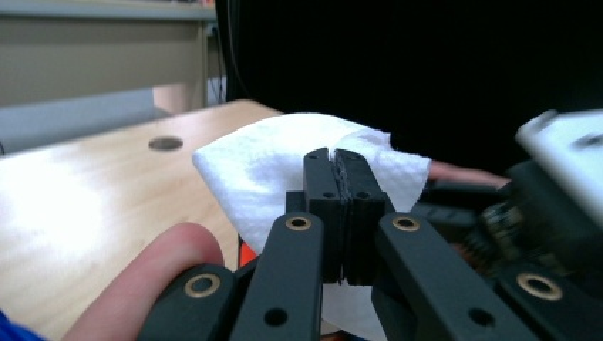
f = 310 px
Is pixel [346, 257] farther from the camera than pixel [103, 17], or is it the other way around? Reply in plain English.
Comparing pixel [103, 17] and pixel [346, 257], the more distant object is pixel [103, 17].

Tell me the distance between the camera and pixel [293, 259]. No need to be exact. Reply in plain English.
Pixel [293, 259] lies at roughly 6 cm from the camera.

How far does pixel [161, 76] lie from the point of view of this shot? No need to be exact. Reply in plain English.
By my estimate, pixel [161, 76] is 174 cm from the camera.

